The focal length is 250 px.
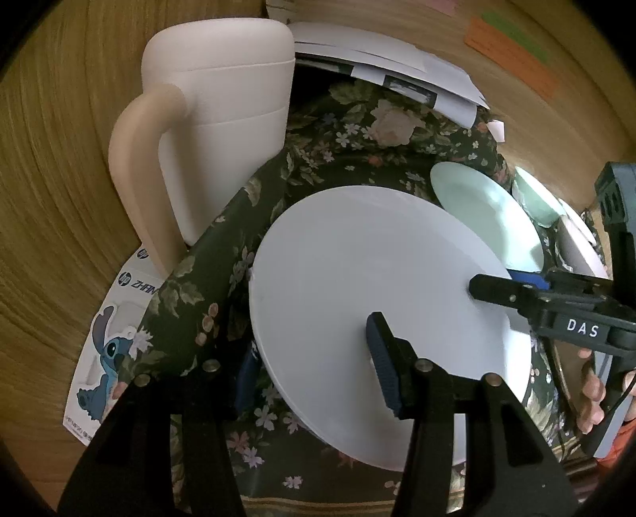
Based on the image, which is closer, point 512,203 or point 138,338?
point 138,338

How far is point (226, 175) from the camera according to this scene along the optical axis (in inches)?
4.23

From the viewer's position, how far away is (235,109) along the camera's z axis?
84mm

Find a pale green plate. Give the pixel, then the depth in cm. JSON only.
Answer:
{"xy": [485, 211], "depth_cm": 25.4}

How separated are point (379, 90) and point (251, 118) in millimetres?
160

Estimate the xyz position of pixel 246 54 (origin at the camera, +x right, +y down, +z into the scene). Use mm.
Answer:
(-28, -80, 68)

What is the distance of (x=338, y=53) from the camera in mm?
140

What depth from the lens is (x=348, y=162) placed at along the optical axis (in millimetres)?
242

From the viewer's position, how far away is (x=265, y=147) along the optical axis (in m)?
0.111

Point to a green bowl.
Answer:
(536,194)

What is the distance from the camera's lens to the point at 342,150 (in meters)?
0.239

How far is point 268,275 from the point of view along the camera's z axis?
0.119m

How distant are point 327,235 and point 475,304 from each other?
0.394 ft

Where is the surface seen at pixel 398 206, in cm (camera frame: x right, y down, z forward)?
(6.3, -3.9, 18.2)

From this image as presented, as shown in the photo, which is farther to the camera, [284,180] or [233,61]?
[284,180]

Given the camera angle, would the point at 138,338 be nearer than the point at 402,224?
Yes

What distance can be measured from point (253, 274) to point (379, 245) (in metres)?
0.091

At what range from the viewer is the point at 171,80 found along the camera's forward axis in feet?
0.210

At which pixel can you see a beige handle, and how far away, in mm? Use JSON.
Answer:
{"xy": [132, 152], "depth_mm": 55}

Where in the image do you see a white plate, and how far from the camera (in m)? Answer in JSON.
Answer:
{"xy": [365, 290], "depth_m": 0.144}

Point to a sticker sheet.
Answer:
[107,337]

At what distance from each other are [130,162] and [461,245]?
215mm
